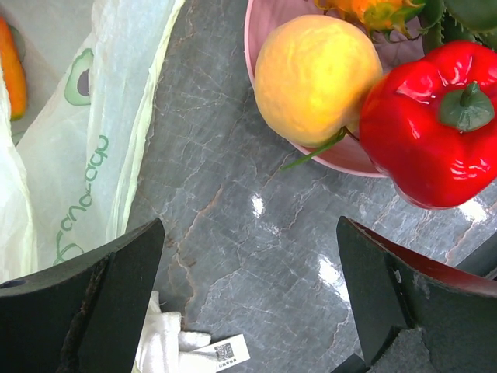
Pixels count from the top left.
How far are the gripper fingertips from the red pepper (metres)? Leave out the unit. 0.094
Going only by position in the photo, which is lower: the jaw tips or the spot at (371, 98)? the jaw tips
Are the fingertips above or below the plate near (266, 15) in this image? below
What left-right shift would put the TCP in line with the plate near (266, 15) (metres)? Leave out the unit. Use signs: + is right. 0.012
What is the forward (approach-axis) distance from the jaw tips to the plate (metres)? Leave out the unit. 0.169
